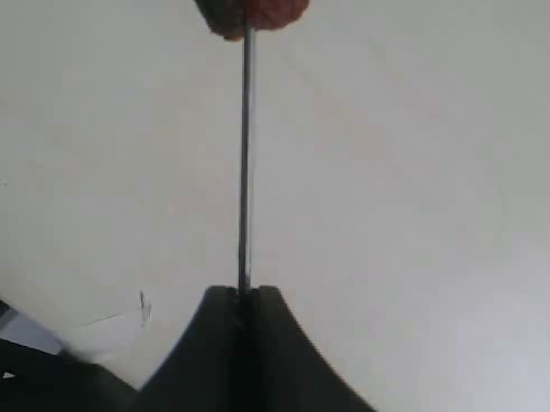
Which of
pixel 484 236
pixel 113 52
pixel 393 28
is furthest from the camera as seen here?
pixel 484 236

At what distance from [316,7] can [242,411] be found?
0.644 feet

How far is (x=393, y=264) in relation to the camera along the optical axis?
285 mm

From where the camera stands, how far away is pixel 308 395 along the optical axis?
7.8 cm

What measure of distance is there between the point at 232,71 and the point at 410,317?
154 mm

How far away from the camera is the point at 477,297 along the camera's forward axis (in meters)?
0.296

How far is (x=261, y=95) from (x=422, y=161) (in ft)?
0.285

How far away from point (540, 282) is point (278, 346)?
9.87 inches

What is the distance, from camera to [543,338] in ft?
1.008

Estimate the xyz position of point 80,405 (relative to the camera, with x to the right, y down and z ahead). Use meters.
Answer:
(-0.093, 0.095, 0.266)

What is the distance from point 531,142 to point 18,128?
248 mm

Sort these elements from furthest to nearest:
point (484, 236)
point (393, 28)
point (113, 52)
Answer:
point (484, 236), point (393, 28), point (113, 52)

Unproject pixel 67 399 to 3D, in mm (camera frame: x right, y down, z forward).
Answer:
(-99, 92, 266)

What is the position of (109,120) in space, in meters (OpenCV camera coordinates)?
(-0.076, -0.039, 0.249)

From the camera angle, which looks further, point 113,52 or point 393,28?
point 393,28

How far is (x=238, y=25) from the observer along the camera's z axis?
10.5cm

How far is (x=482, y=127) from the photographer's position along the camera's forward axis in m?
0.280

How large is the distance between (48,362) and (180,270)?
0.077 metres

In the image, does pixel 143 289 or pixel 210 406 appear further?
pixel 143 289

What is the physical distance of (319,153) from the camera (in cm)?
26.9

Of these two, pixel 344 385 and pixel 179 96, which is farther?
pixel 179 96

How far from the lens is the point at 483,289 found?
0.296 meters

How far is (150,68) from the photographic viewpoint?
24.8 centimetres
